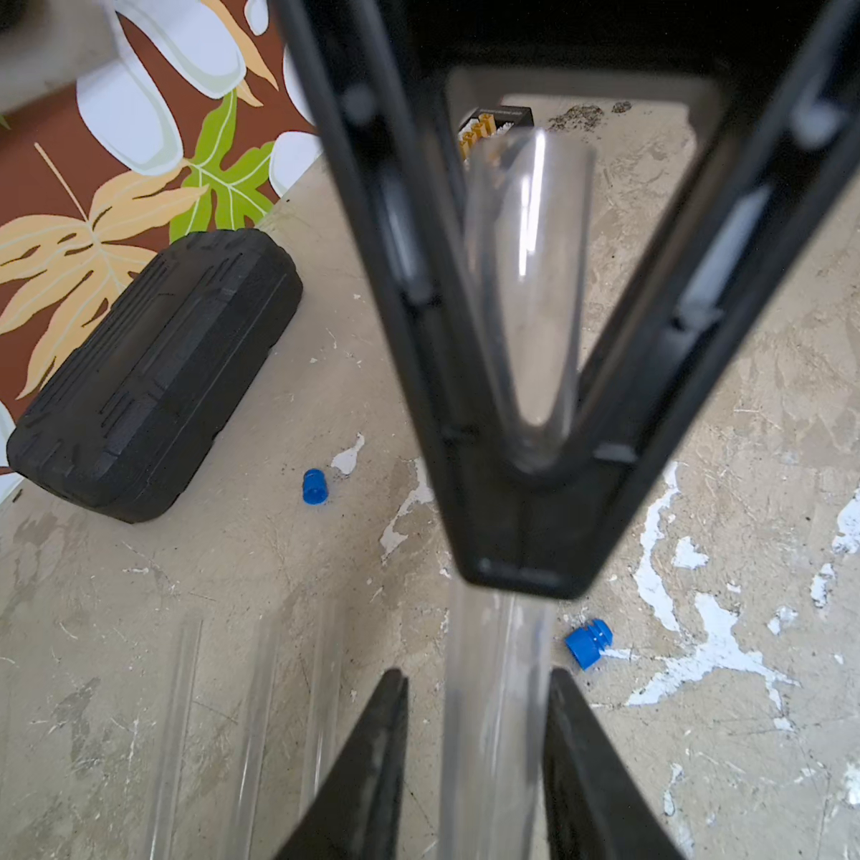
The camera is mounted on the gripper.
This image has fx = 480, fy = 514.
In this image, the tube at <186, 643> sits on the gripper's left.
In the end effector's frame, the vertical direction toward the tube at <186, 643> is down.
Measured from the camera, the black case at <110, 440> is 13 inches away.
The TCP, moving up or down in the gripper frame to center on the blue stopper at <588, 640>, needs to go 4 inches down.
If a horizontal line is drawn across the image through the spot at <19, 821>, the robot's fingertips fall above it.
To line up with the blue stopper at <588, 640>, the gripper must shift right.
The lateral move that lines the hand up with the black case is 10 inches to the left.
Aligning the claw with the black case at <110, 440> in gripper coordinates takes 10 inches to the left and 3 inches down.
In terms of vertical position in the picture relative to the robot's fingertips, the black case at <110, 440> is further up.
